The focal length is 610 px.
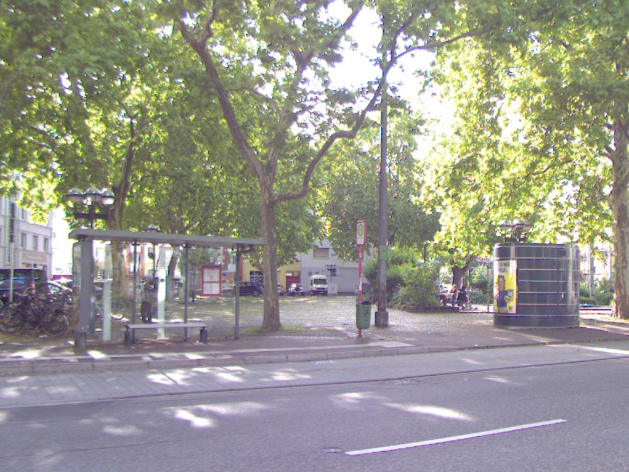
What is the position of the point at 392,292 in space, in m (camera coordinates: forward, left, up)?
(32.24, -4.19, -2.93)

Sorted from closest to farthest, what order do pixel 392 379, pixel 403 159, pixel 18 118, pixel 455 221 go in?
pixel 392 379 → pixel 18 118 → pixel 455 221 → pixel 403 159

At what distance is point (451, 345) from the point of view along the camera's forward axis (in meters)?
15.2

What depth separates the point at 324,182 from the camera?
73705 mm

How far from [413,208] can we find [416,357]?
5537 centimetres

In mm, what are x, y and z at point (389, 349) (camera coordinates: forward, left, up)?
(14309, -1808, -2615)

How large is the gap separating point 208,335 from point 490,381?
8.06 metres

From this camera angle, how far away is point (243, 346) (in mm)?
13289

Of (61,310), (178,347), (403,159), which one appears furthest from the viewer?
(403,159)

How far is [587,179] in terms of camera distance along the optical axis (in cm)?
2898

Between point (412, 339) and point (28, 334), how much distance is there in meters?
9.63

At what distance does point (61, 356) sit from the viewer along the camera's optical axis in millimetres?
11333

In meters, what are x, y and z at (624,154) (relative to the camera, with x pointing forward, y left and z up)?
(25.03, -12.96, 3.28)

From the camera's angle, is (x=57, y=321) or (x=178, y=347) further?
(x=57, y=321)

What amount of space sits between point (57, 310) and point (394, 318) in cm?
1105

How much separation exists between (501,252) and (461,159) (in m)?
5.67

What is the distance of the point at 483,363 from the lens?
1203 centimetres

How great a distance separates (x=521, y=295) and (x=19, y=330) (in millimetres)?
15038

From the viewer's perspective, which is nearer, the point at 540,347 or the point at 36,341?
the point at 36,341

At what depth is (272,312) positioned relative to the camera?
18135mm

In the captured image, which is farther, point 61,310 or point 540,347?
point 61,310

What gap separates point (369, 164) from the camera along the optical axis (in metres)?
66.3

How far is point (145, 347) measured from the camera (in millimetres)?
12807
